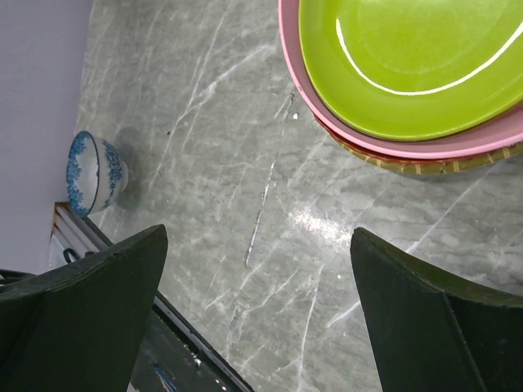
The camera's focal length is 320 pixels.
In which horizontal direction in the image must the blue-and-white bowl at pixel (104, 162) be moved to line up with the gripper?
right
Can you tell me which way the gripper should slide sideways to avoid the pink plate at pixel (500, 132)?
left
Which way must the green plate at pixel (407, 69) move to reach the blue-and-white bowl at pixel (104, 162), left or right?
left
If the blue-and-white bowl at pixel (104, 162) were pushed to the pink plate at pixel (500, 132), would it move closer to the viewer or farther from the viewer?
closer
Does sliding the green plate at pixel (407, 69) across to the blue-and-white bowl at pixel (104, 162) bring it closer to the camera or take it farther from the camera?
farther
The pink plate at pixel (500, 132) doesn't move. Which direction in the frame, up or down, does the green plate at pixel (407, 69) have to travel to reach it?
down
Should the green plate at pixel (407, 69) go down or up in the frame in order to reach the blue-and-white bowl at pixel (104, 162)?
down
